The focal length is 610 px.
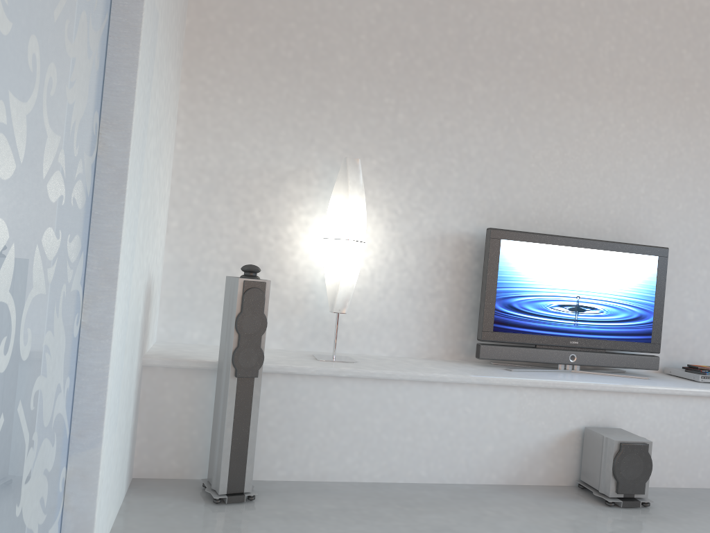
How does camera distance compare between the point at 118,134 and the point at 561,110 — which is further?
the point at 561,110

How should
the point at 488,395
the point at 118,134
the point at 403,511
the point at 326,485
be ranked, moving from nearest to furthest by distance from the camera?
the point at 118,134, the point at 403,511, the point at 326,485, the point at 488,395

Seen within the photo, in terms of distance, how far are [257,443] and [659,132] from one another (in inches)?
143

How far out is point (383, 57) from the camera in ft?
13.6

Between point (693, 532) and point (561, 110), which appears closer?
point (693, 532)

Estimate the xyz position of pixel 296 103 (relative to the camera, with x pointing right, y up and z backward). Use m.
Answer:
(-0.38, 1.07, -4.03)

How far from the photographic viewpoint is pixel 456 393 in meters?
3.64

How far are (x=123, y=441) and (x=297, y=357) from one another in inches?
47.4

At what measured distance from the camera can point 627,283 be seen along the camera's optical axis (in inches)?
169

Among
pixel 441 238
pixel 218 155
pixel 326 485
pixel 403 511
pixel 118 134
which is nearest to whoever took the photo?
pixel 118 134

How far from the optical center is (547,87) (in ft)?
14.5

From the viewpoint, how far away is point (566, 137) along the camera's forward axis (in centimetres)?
444

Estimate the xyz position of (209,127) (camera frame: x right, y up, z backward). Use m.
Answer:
(-0.92, 0.88, -3.91)

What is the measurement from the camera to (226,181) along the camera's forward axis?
3937mm

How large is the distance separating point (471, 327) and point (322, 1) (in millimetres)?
2424

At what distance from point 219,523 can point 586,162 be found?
3.44m

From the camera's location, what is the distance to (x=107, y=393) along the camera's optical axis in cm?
212

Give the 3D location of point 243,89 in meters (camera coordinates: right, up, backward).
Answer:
(-0.72, 1.14, -3.96)

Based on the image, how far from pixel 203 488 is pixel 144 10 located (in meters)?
2.31

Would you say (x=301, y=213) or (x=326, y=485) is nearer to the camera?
(x=326, y=485)

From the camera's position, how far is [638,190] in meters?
4.57

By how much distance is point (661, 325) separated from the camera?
171 inches

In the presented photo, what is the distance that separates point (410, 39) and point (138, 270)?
2521mm
